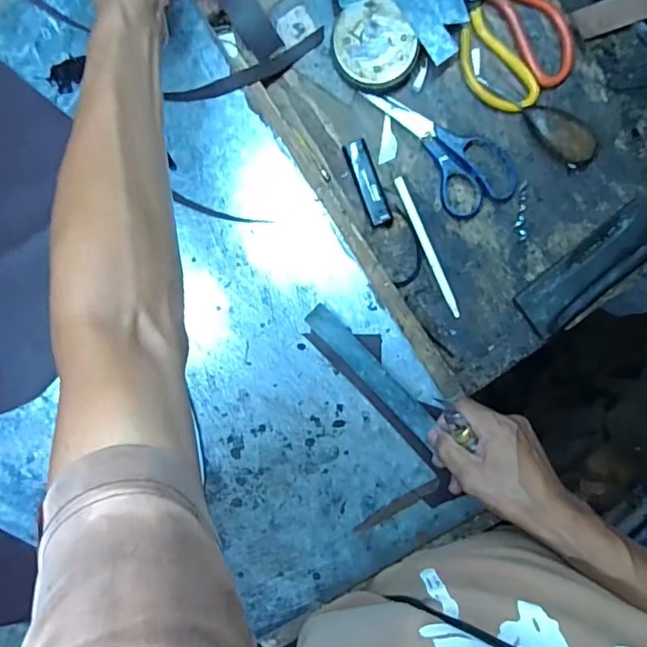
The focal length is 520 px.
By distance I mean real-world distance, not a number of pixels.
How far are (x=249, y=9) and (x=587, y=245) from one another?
38.0 centimetres

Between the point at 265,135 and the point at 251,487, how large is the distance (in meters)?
0.34

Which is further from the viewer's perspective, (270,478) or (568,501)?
(270,478)

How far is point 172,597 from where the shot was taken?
0.640ft

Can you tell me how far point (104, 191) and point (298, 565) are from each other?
394mm

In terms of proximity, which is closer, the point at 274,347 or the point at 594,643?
the point at 594,643

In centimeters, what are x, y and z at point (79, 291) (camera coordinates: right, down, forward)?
(-12.8, -1.6, 28.0)

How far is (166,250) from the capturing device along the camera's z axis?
0.33m

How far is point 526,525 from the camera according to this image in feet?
1.32

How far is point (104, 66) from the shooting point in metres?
0.34

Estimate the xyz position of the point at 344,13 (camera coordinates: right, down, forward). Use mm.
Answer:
(18, -271, 470)

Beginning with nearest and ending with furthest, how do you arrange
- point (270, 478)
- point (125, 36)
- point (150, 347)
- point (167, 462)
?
point (167, 462), point (150, 347), point (125, 36), point (270, 478)

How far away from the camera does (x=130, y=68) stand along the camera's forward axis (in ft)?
1.16

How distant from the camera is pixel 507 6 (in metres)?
0.48

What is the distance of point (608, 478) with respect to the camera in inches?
54.86

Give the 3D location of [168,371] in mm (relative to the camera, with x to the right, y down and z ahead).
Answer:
(-82, 26, 276)

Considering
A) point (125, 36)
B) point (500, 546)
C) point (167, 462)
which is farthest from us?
point (500, 546)

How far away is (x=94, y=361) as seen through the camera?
0.853 ft

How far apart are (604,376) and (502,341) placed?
106.3 centimetres

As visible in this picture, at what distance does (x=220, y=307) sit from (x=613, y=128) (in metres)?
0.41

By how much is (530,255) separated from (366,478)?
26.9cm

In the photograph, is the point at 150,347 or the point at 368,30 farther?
the point at 368,30

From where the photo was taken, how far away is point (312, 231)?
487mm
